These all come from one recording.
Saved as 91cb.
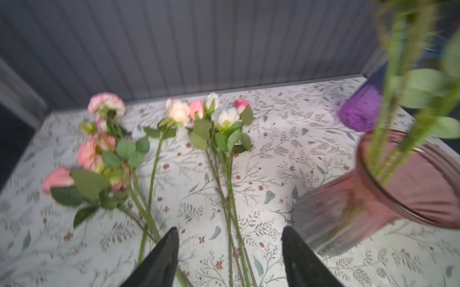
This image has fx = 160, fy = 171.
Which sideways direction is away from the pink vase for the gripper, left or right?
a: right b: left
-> b: left
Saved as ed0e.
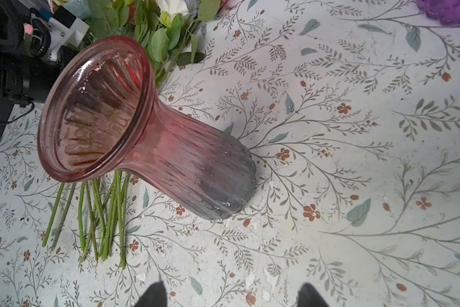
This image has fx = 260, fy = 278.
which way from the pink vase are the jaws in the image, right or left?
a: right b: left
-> a: right
